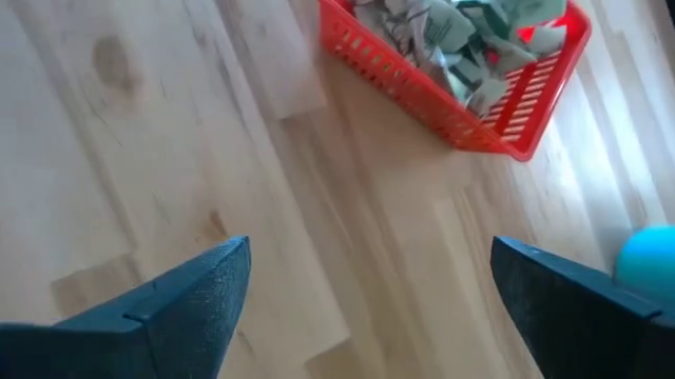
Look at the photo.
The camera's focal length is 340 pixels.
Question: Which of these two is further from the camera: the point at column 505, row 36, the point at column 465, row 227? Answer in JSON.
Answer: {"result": "point at column 465, row 227"}

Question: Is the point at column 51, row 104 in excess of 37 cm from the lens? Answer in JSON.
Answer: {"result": false}

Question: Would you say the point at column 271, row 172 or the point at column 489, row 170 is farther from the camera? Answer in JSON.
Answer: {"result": "point at column 489, row 170"}

